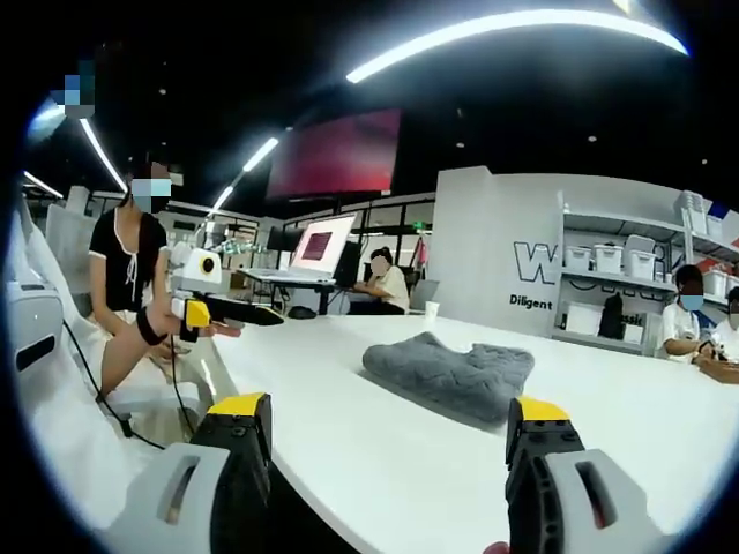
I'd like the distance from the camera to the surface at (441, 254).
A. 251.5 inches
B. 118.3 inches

B. 118.3 inches

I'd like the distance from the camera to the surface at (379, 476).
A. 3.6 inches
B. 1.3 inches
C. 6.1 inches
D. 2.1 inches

C. 6.1 inches

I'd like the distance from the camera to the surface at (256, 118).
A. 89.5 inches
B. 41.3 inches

A. 89.5 inches

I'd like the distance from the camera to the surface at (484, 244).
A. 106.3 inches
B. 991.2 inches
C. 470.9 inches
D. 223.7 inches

A. 106.3 inches

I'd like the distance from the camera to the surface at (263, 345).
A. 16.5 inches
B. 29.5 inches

A. 16.5 inches

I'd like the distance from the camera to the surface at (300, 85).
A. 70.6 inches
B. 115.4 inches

A. 70.6 inches

